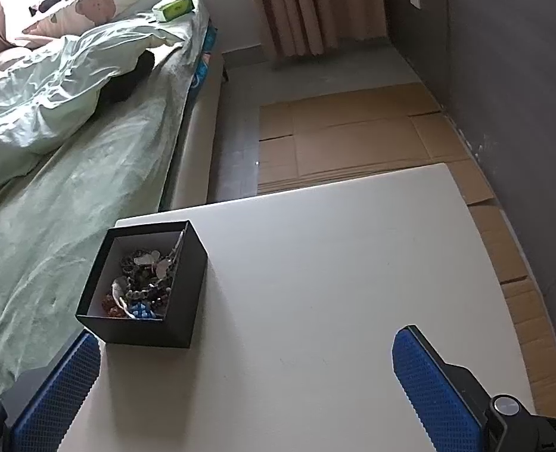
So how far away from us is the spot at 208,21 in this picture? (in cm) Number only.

140.0

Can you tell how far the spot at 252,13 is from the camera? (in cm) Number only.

154.6

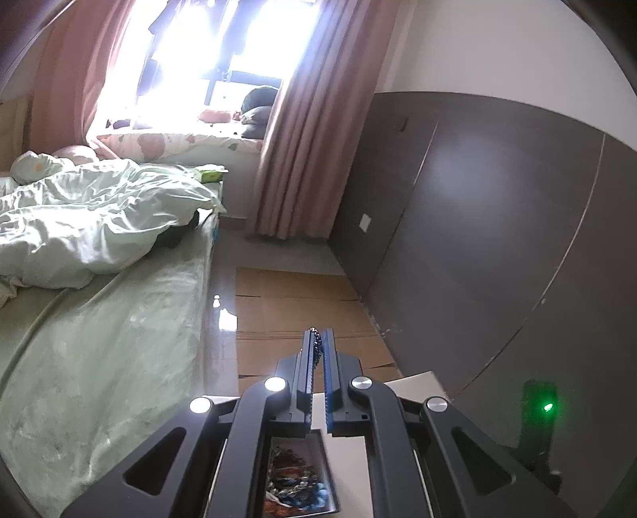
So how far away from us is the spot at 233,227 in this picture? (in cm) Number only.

165.4

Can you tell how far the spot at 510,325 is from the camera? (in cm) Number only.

56.8

